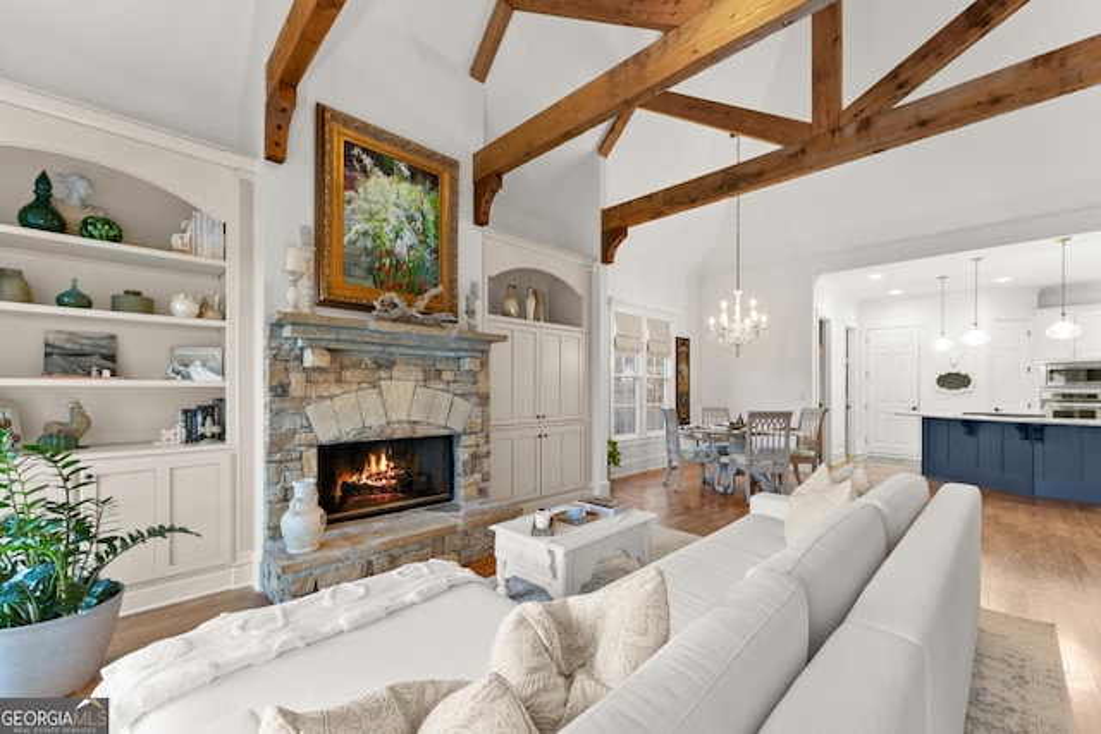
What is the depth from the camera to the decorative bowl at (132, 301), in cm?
284.9
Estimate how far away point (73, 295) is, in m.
2.648
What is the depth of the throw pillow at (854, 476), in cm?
253.4
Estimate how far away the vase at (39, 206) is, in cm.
258.8
